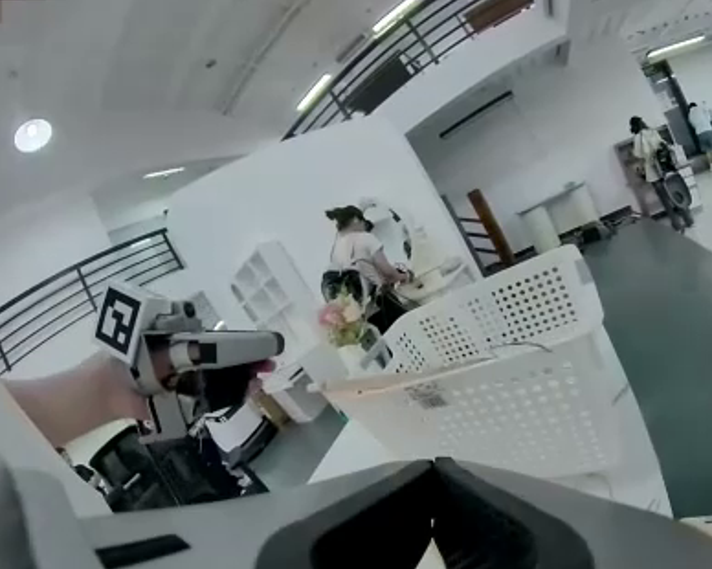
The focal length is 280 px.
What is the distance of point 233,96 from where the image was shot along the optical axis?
581.2 cm

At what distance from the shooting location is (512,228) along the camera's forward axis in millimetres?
3801

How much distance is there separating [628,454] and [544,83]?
15.419ft

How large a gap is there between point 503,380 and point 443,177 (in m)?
4.46

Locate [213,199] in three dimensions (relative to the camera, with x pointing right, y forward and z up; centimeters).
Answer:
(-172.5, 333.9, 102.9)

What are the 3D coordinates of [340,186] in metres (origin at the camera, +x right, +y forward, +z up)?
(-0.152, 2.400, 0.834)

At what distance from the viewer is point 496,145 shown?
357.7cm

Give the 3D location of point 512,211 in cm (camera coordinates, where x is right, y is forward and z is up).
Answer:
(229.2, 372.7, 117.3)

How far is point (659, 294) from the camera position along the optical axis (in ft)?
3.90

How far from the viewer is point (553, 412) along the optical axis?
19.5cm

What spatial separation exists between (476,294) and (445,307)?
67 mm

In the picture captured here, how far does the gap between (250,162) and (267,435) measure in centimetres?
317.2

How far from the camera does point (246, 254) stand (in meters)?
3.31

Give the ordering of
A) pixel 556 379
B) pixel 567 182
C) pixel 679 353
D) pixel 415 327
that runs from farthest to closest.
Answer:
pixel 567 182 → pixel 679 353 → pixel 415 327 → pixel 556 379

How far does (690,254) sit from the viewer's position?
1.23 m

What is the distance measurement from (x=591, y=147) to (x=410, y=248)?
3.32 meters

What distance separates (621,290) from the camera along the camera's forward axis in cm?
154.1

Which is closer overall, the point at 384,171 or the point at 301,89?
the point at 384,171

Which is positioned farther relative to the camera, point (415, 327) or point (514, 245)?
point (514, 245)

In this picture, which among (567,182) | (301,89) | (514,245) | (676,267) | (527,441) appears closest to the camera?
(527,441)

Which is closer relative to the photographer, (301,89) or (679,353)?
(679,353)

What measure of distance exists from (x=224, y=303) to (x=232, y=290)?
0.36 metres

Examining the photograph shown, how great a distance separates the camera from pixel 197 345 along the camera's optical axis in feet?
0.86
